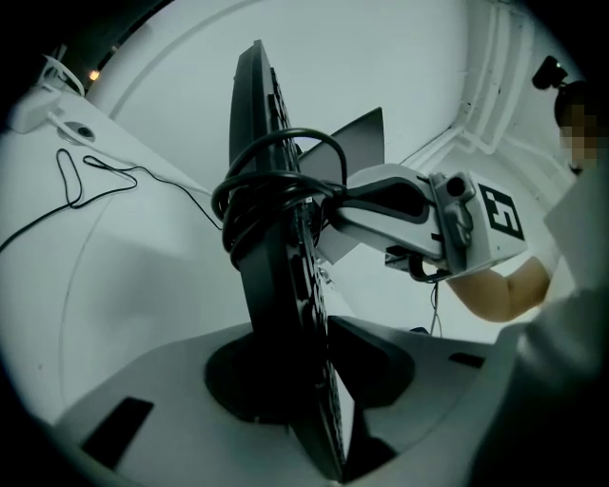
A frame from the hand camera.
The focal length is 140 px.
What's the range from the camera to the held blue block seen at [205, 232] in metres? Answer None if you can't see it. None
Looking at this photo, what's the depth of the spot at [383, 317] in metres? 1.012 metres.
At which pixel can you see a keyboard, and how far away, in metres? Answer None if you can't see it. [274, 286], 0.056 metres
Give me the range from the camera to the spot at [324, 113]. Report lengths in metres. 0.386 metres or so.
